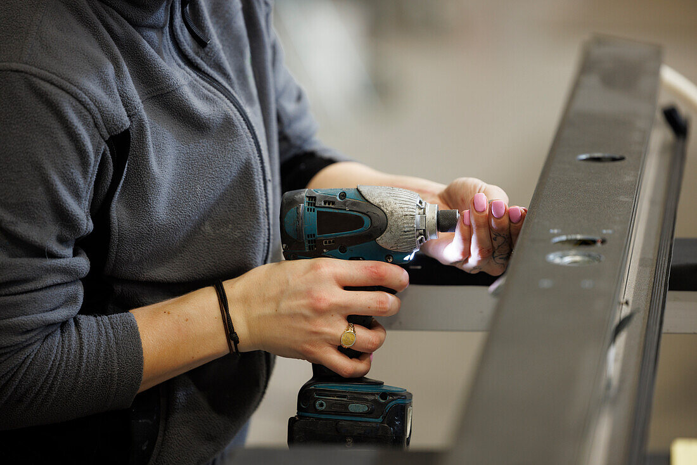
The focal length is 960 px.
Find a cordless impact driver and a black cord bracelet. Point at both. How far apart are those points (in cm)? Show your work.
Cordless impact driver: pixel (355, 240), depth ≈ 83.4 cm
Black cord bracelet: pixel (227, 318), depth ≈ 80.9 cm
Offset in the image plane ≈ 12.8 cm
Depth offset = 83.4 - 80.9 = 2.5 cm
Distance = √(offset in the image plane² + depth offset²) = √(12.8² + 2.5²) = 13.0 cm
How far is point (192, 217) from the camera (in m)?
0.839
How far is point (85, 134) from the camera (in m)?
0.715
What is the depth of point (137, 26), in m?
0.776
